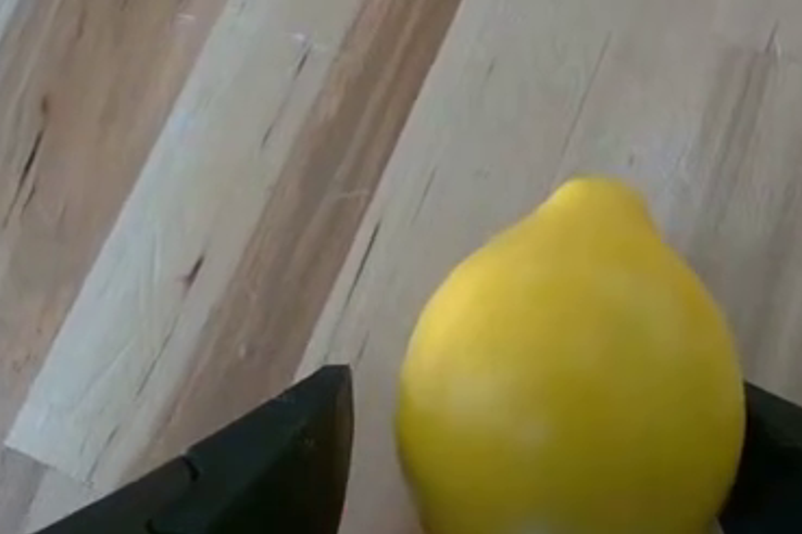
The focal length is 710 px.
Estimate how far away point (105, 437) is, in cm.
11.9
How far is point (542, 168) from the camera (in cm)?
12.1
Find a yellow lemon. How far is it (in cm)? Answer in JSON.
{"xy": [566, 413], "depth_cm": 7.6}
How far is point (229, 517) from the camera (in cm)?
6.4
